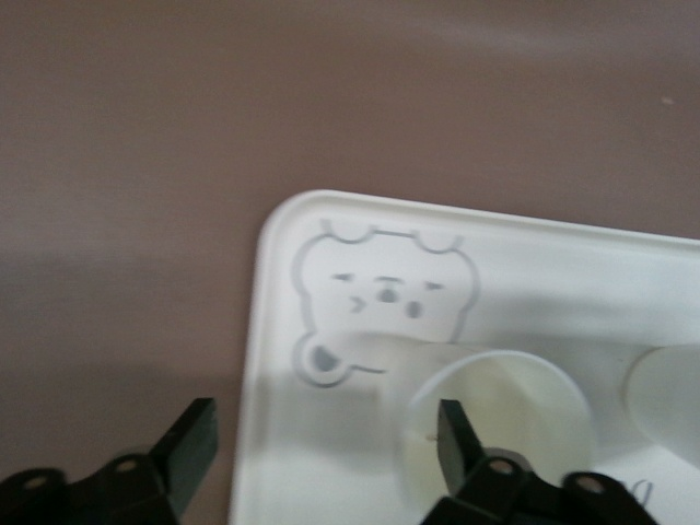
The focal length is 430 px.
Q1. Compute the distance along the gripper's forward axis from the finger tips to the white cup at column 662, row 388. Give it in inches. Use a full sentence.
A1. Only counting the approach direction, the white cup at column 662, row 388 is forward of the fingertip plane by 2.9 inches.

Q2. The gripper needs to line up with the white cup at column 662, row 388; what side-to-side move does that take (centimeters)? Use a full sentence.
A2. To be in line with the white cup at column 662, row 388, the fingertips should slide 18.6 centimeters to the right.

